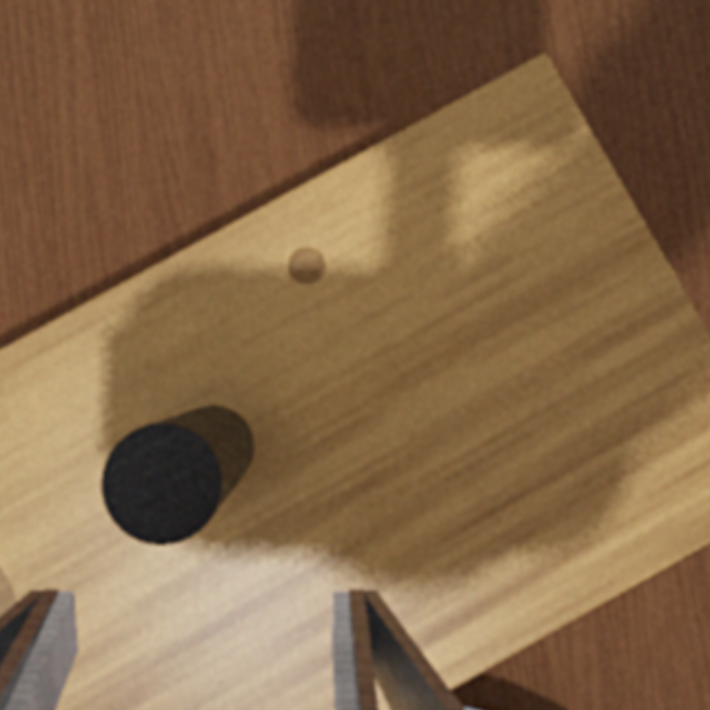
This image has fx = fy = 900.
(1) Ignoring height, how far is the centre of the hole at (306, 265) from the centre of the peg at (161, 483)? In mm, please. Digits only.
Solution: 47
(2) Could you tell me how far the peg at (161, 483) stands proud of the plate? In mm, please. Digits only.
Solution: 65
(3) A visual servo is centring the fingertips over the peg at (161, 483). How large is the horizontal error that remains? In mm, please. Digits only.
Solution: 16
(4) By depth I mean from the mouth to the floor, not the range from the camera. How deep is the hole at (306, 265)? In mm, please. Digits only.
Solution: 4
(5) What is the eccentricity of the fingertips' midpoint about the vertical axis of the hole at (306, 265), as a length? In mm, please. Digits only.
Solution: 54
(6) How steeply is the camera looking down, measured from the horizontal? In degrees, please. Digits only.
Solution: 88
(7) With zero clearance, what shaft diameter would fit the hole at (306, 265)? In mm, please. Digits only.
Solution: 9
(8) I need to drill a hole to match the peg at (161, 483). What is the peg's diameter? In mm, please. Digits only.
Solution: 19
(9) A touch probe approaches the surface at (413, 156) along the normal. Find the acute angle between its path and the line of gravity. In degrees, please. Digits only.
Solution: 0
